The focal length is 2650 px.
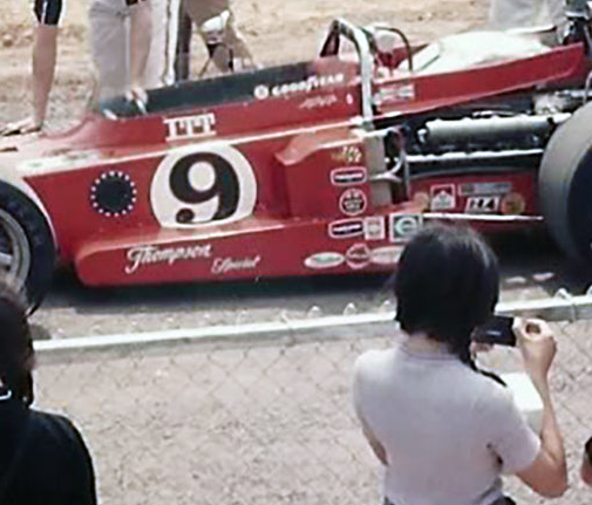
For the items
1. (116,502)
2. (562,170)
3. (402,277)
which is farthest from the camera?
(562,170)

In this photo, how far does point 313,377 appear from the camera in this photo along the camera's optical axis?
29.7ft

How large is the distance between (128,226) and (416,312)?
475 centimetres

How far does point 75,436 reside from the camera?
506cm

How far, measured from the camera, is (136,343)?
5908mm

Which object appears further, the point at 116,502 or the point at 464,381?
the point at 116,502

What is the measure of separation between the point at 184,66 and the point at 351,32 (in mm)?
1968

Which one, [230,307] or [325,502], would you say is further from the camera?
[230,307]

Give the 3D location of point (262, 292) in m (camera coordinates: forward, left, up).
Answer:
(10.37, 0.13, -0.16)

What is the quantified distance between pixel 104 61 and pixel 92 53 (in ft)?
0.46

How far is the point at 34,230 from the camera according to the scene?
9.59m

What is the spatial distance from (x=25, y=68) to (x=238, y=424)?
5.78 m

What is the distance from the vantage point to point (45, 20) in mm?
10592

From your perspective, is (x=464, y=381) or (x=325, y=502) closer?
(x=464, y=381)

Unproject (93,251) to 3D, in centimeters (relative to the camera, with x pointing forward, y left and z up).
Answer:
(1000, 77, 0)

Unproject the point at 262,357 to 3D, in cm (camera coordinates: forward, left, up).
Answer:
(922, 12, -37)

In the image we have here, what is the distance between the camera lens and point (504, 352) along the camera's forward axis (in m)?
8.70

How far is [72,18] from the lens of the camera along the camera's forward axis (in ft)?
49.9

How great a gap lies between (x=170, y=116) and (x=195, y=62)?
3802 mm

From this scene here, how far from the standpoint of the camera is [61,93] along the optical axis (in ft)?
44.2

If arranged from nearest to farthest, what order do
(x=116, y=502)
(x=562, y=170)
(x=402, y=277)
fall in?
1. (x=402, y=277)
2. (x=116, y=502)
3. (x=562, y=170)

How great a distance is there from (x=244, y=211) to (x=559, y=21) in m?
1.58

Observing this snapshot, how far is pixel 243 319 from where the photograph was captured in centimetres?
1001
